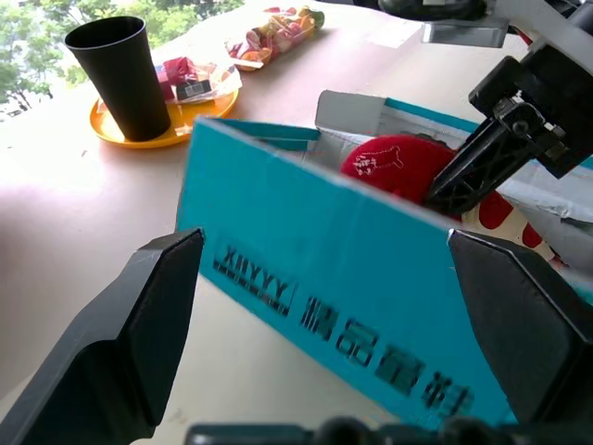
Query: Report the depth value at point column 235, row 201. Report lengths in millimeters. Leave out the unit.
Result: 173
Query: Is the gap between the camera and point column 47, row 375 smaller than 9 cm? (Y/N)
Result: Y
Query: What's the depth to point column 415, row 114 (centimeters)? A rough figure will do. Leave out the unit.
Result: 28
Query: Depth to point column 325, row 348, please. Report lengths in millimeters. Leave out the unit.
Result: 160
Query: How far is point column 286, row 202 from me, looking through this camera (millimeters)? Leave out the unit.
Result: 159
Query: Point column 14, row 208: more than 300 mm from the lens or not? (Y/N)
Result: Y
